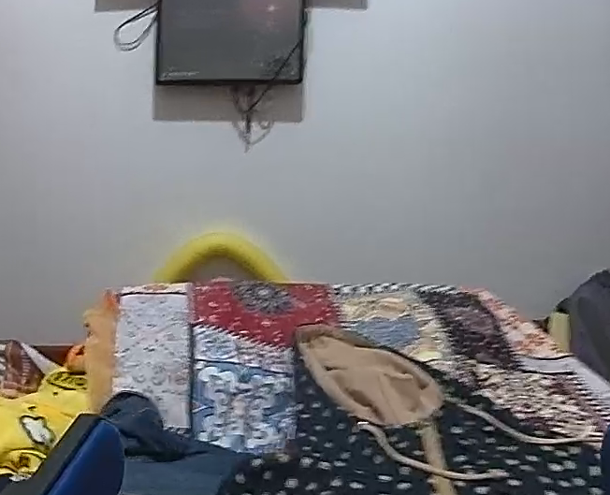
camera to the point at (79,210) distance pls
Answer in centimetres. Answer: Roughly 157.1 cm.
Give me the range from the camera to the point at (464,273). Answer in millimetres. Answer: Its depth is about 1750 mm.
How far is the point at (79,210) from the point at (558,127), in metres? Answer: It's about 1.476 m.
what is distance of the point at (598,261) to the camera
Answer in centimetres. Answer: Maybe 179.9 cm.
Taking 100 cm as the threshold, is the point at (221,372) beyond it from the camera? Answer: No.
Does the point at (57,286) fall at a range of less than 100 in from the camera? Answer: Yes.
